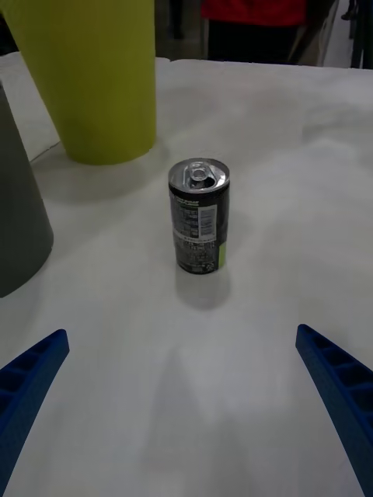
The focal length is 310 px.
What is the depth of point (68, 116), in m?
0.418
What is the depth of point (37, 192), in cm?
31.7
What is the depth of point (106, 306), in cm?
28.9
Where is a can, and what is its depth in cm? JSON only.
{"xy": [200, 197], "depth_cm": 24.0}
